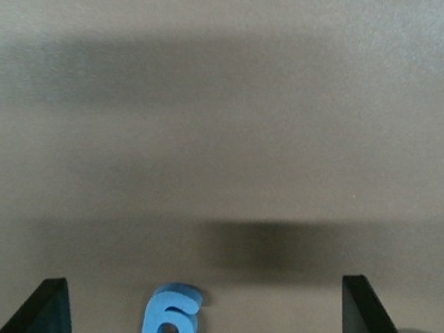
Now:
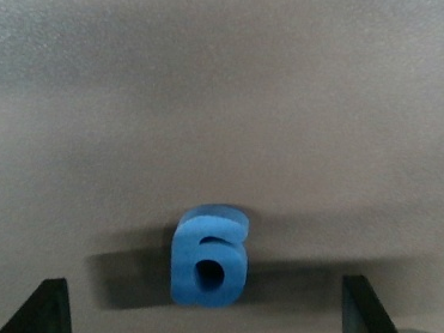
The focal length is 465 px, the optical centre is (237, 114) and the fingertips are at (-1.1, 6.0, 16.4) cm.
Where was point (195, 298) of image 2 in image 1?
out of view
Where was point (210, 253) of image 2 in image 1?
[171, 318]
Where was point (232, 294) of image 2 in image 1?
out of view
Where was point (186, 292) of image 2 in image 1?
out of view
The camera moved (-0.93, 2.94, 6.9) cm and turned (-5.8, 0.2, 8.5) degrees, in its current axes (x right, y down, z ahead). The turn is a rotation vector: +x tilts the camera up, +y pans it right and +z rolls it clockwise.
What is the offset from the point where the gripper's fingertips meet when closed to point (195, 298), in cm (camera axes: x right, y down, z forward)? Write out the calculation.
In image 1: out of view, so can't triangulate
Depth ≈ 14.5 cm
Right of the camera = (x - centre x) · depth / focal length = (195 - 237) · 14.5 / 465 = -1.3 cm
Down from the camera = (y - centre y) · depth / focal length = (298 - 114) · 14.5 / 465 = 5.7 cm
From the fingertips = (right, down, depth) - fingertips = (-1.3, 5.7, 14.5) - (-1.1, 6.0, 16.4) = (-0.2, -0.3, -1.9) cm
Between the fingers? yes
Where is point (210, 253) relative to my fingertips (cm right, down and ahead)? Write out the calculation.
In image 1: (171, 318)
Lens distortion: small
Without the rotation = (171, 318) rotated by (5.8, -0.2, -8.5) degrees = (198, 272)
Parallax in y = 272 - 253 = 19 px
Pixels from centre = 272 - 114 = 158 px
Depth = (focal length · move down - pixels from centre · move ahead) / parallax = (465 · 2.94 - 158 · 6.9) / 19 = (1367.1 - 1090.2) / 19 = 276.9 / 19 = 14.6 cm
Right of the camera = (x - centre x) · depth / focal length = (210 - 237) · 14.6 / 465 = -0.8 cm
Down from the camera = (y - centre y) · depth / focal length = (253 - 114) · 14.6 / 465 = 4.4 cm
From the fingertips = (right, down, depth) - fingertips = (-0.8, 4.4, 14.6) - (-1.1, 6.0, 16.4) = (0.3, -1.6, -1.8) cm
Between the fingers? maybe
